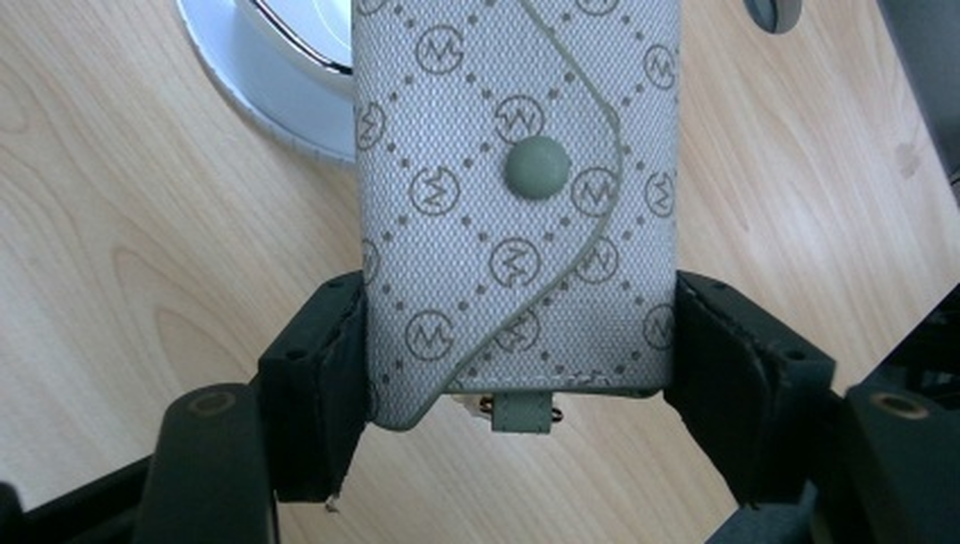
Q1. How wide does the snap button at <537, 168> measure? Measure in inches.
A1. 0.4 in

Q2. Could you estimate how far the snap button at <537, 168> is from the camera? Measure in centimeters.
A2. Roughly 7.7 cm.

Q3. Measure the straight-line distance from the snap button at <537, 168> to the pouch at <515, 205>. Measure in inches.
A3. Approximately 0.3 in.

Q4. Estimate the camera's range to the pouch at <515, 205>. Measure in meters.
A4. I'd say 0.080 m.

